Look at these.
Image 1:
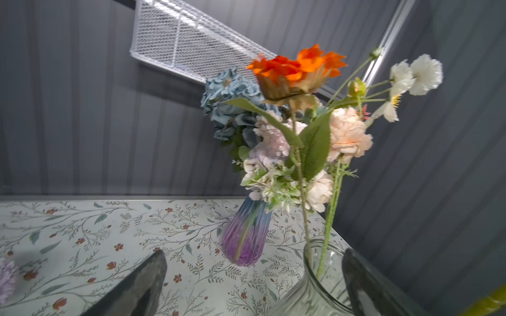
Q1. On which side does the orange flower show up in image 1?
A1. left

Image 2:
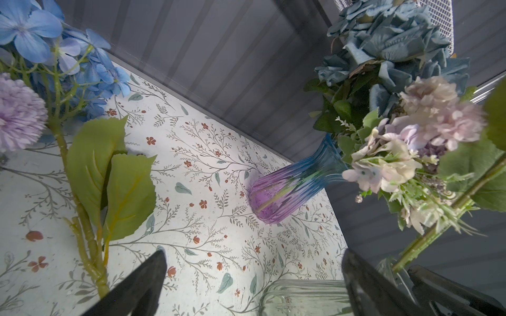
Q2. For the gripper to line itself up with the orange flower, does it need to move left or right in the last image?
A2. left

